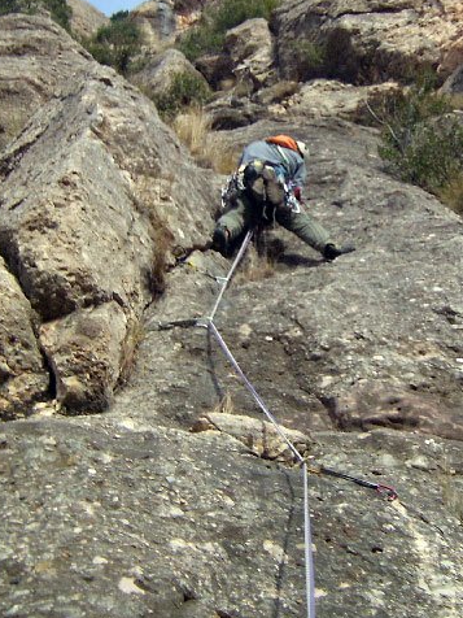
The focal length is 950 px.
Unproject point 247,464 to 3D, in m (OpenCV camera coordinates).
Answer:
(0.07, 0.73, 4.48)

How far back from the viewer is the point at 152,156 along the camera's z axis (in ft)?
25.1

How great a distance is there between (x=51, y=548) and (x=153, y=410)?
1774 millimetres

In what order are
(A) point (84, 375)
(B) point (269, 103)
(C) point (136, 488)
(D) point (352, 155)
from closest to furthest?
(C) point (136, 488) → (A) point (84, 375) → (D) point (352, 155) → (B) point (269, 103)

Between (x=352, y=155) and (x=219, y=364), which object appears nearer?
(x=219, y=364)

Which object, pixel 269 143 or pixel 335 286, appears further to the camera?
pixel 269 143

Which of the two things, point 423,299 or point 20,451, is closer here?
point 20,451

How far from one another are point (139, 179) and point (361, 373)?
109 inches

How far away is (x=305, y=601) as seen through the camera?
3620mm

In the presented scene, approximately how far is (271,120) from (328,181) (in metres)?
2.85

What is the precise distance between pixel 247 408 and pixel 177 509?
1.45 meters

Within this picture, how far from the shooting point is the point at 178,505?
13.2 feet

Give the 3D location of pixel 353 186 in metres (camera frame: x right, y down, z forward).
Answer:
(1.17, -1.18, 9.03)

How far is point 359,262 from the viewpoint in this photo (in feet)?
23.5

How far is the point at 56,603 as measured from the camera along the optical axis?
3332mm

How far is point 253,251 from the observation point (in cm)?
798

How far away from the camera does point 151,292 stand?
6731 mm

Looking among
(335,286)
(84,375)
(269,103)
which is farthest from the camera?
(269,103)

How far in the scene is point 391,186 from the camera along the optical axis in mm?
8850

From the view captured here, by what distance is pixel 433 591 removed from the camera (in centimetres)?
377

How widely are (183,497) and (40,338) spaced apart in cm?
188

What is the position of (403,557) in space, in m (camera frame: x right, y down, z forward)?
(0.72, 1.03, 3.95)

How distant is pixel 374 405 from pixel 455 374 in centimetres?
61
